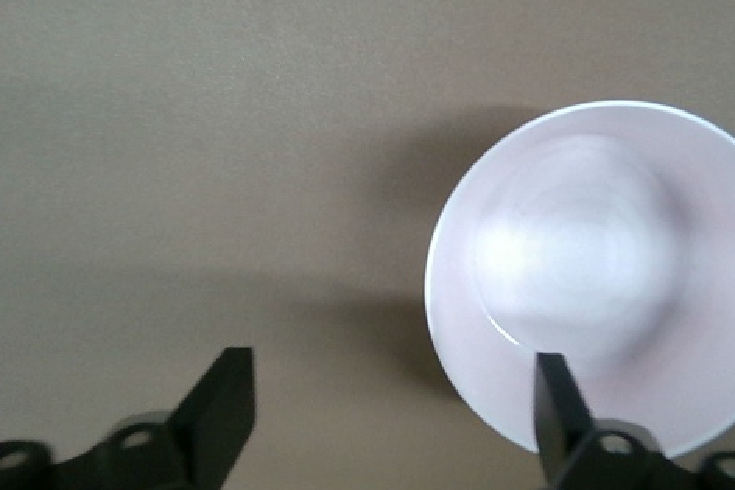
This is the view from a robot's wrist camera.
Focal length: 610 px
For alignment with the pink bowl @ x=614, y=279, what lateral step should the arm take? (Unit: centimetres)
Right: 8.2 cm.
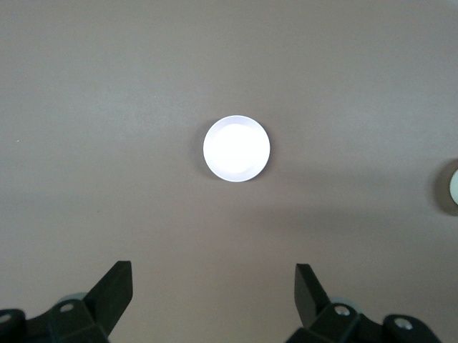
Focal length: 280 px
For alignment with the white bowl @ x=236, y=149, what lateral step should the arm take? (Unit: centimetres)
Right: 2.0 cm.
